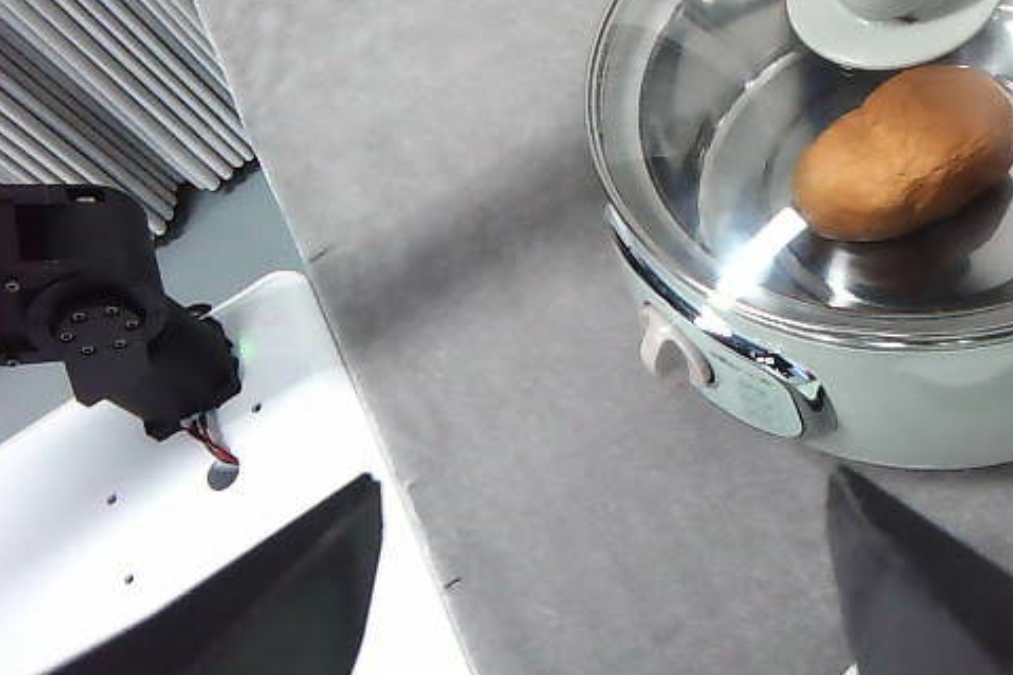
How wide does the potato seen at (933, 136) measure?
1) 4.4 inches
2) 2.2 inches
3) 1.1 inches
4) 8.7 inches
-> 2
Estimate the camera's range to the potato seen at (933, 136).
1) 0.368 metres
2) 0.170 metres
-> 1
